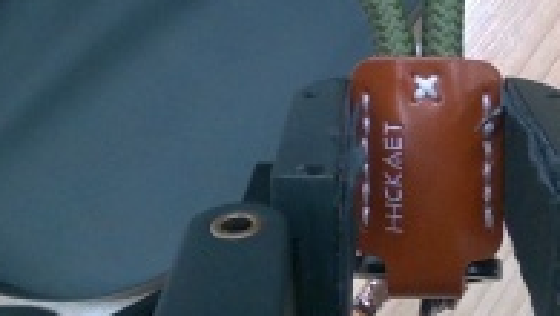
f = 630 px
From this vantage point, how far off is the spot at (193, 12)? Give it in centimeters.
28.0
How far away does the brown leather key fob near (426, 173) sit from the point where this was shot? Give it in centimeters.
9.0
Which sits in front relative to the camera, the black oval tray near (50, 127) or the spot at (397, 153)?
spot at (397, 153)
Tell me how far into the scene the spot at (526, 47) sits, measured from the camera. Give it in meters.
0.269
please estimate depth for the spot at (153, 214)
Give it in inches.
10.2
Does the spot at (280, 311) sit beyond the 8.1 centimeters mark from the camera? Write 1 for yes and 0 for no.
0
